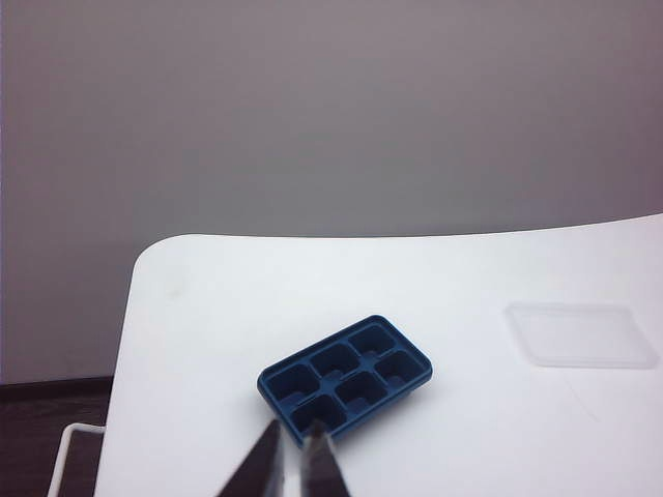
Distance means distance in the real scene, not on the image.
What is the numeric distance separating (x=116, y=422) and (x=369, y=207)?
0.634m

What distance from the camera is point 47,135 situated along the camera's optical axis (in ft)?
2.280

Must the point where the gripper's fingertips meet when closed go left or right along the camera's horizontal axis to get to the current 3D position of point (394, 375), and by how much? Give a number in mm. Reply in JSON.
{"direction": "right", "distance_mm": 49}

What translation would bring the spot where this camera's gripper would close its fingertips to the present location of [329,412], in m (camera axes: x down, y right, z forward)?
(0.068, 0.003, 0.210)

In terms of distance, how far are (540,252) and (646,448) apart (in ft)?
0.742

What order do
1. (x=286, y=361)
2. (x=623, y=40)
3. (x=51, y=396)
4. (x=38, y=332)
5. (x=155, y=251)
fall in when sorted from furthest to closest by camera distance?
1. (x=51, y=396)
2. (x=38, y=332)
3. (x=623, y=40)
4. (x=155, y=251)
5. (x=286, y=361)

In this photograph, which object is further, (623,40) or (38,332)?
(38,332)

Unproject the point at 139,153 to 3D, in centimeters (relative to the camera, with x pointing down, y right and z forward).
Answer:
(-15.0, -31.3, 73.5)

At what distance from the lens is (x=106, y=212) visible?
2.589ft

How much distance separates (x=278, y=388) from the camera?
312mm

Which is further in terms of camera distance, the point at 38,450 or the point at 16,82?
the point at 38,450

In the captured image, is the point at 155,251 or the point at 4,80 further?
the point at 4,80

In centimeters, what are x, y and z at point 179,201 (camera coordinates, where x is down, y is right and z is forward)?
(-8.2, -27.2, 79.9)

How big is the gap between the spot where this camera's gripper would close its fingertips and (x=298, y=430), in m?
0.214

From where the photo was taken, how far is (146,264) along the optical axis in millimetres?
423

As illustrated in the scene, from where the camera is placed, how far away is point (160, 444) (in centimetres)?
28.9

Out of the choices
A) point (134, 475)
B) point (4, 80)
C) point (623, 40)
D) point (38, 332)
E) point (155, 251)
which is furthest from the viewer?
point (38, 332)

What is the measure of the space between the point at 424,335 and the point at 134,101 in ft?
1.819

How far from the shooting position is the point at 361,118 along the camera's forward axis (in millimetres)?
761

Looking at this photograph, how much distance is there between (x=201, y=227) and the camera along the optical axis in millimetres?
837

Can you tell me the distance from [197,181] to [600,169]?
74.1 cm

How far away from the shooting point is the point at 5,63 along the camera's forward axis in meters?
0.627

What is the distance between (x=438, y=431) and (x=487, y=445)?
0.107 feet

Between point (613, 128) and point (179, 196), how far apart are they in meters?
0.774

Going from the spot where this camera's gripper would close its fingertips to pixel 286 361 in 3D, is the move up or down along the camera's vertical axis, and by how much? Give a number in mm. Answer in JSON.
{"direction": "down", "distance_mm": 38}

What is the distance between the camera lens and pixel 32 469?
0.972 meters

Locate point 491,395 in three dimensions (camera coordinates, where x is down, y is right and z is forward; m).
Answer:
(0.107, 0.112, 0.349)
